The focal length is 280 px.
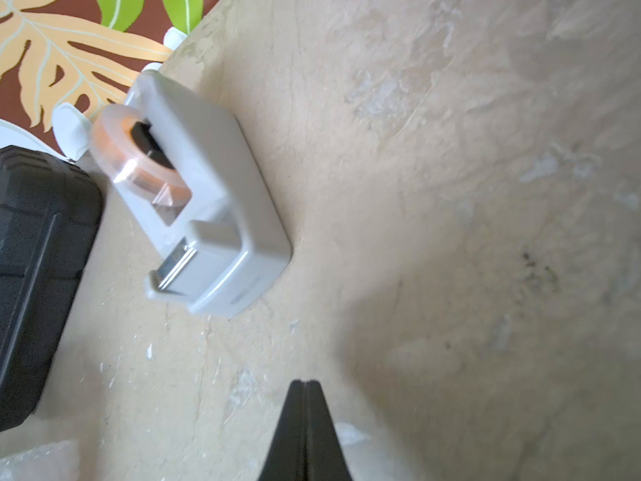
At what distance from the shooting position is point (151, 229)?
5.06 inches

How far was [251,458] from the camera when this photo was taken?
0.124m

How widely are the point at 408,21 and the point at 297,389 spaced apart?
0.454 feet

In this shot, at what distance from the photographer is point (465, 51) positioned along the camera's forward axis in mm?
104

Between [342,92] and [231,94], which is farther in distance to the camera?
[231,94]

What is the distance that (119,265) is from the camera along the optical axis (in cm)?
22.3

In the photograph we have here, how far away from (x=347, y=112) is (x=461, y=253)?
74 mm

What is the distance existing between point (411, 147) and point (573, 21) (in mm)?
54

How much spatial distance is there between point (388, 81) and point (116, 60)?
308 mm

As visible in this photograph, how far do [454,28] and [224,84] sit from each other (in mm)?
139

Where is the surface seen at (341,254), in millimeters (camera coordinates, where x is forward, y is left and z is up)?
(117, -8, -5)

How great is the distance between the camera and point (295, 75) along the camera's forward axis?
0.487 ft

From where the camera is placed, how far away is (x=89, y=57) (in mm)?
268

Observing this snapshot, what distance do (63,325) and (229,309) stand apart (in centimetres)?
25.0

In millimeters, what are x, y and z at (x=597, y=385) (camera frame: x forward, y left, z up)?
(75, -68, -33)

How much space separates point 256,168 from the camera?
5.84 inches

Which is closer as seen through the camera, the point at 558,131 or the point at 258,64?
the point at 558,131

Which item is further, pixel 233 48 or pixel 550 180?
pixel 233 48

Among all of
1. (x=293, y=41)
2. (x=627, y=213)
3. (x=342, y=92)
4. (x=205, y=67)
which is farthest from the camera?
(x=205, y=67)

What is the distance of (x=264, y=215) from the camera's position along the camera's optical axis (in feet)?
0.414

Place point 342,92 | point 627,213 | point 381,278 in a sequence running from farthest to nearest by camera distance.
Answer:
point 342,92 > point 381,278 > point 627,213

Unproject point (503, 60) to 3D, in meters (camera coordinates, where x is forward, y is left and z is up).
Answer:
(0.097, -0.060, 0.056)

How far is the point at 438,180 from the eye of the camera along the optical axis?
0.102m
